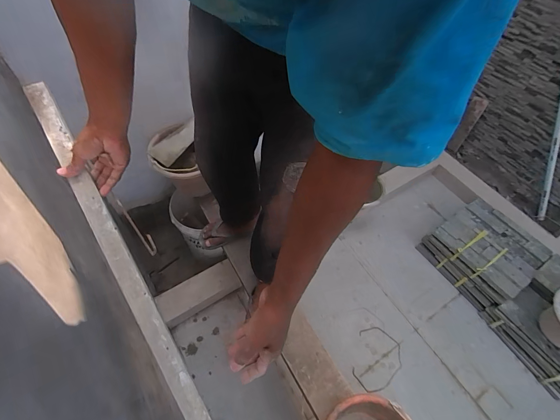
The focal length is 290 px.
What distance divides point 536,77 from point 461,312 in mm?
1237

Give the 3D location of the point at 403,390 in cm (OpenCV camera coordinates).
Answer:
(50.4, 73.7, 117.3)

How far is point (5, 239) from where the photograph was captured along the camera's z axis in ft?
1.22

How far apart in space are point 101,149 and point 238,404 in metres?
1.03

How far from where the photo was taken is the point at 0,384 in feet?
0.84

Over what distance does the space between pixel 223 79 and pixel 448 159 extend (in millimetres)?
1486

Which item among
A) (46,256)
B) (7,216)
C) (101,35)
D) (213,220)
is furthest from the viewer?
(213,220)

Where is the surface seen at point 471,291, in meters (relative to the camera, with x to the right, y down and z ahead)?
(0.851, 0.364, 1.275)

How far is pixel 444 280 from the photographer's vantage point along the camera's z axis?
1.33 metres

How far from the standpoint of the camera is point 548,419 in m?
1.08

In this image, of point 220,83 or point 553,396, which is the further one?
point 553,396

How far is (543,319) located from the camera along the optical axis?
1142 mm

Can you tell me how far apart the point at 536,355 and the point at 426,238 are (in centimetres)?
59.8

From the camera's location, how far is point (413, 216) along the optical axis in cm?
159.3

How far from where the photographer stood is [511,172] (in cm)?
169.0

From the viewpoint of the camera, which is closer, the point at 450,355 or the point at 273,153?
the point at 273,153

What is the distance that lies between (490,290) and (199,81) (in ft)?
4.39

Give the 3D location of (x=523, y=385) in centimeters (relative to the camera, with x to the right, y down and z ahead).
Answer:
(97.2, 70.0, 114.5)

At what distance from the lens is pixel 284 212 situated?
0.53 m

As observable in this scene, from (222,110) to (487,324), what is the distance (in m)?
1.42

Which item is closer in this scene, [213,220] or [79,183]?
[79,183]

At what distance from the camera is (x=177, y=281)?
51.98 inches

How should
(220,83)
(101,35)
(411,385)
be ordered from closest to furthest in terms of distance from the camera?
(101,35) → (220,83) → (411,385)
